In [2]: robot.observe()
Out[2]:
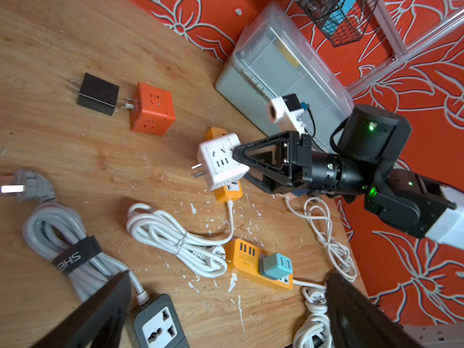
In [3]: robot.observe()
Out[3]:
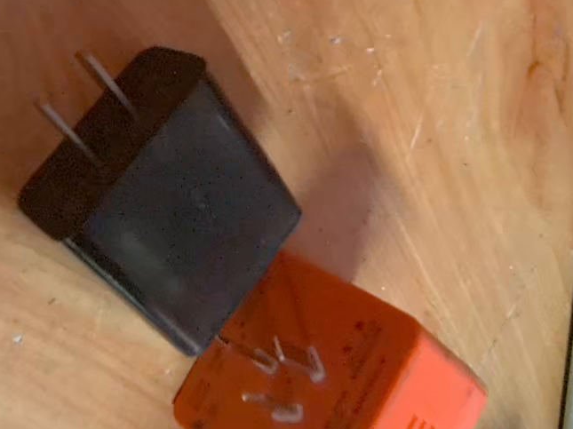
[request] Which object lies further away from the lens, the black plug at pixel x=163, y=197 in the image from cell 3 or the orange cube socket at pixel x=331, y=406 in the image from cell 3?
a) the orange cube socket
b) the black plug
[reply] a) the orange cube socket
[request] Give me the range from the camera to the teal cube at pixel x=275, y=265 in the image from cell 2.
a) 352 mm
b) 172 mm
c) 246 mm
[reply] a) 352 mm
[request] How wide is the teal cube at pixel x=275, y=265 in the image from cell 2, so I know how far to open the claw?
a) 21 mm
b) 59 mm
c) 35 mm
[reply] b) 59 mm
